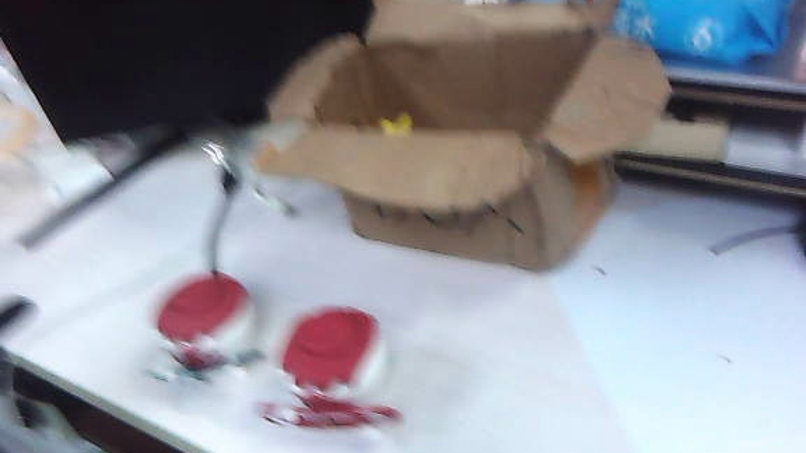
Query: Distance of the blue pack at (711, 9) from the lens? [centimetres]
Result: 43.4 centimetres
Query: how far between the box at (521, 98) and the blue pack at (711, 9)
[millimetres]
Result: 136 millimetres
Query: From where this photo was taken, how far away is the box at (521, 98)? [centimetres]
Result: 49.3 centimetres
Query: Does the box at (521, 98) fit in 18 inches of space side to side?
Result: yep
